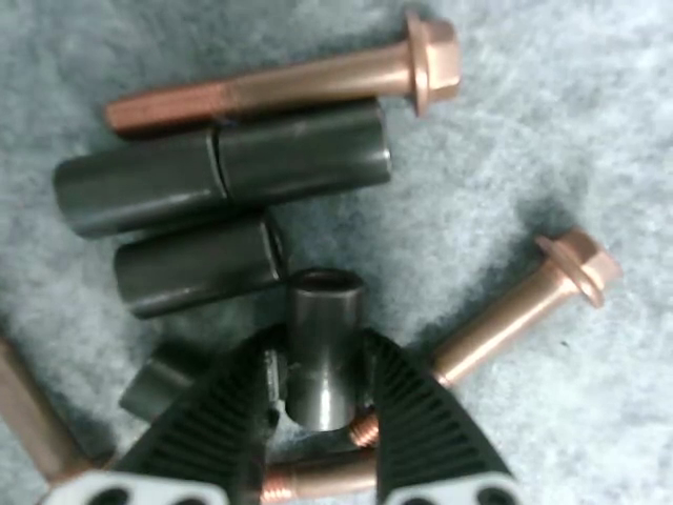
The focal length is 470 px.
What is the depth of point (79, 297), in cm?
11.4
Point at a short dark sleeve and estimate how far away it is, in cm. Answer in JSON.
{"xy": [321, 332], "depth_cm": 10.0}
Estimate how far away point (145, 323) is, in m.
0.115
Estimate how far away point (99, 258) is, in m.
0.112
